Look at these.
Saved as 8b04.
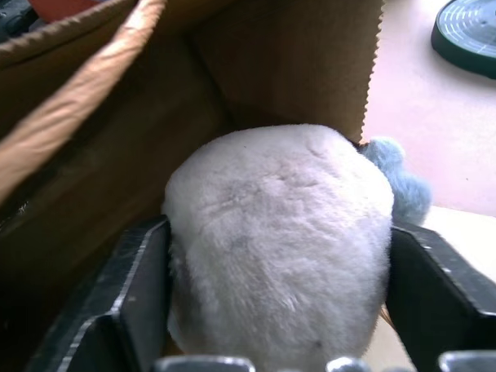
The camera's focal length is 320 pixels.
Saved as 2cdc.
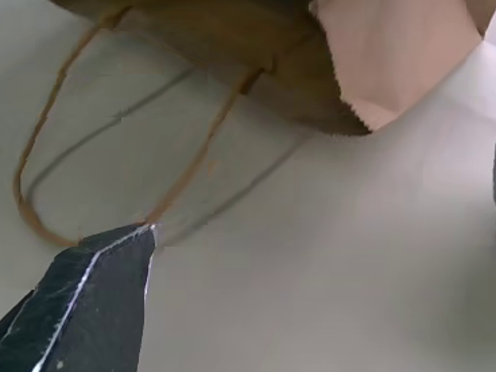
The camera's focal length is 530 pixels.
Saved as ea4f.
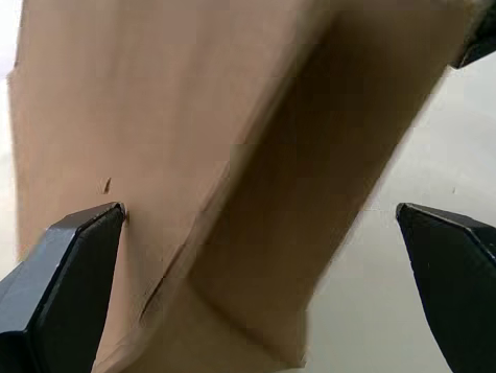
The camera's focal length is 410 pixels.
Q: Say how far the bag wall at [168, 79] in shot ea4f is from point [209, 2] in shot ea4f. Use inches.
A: 0.8 inches
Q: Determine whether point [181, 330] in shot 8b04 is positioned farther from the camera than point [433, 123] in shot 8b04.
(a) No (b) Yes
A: a
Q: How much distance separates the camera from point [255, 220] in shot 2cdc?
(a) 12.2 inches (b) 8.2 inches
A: b
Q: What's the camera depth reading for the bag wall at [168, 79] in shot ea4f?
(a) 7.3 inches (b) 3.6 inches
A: b
